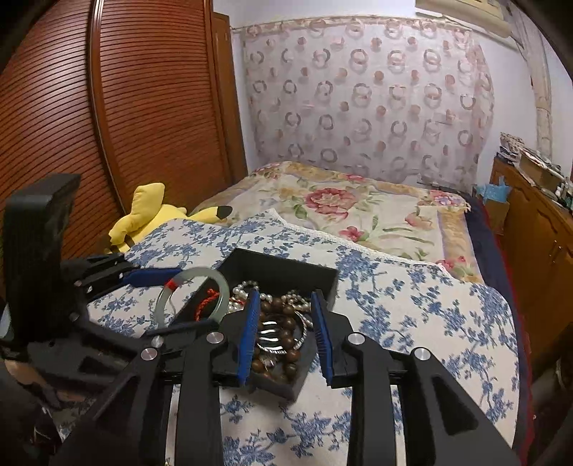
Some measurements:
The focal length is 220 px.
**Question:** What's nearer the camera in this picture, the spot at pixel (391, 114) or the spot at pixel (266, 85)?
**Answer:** The spot at pixel (391, 114).

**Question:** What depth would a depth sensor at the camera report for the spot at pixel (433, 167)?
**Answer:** Approximately 1.54 m.

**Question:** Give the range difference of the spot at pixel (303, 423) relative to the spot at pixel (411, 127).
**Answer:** Approximately -1.31 m.

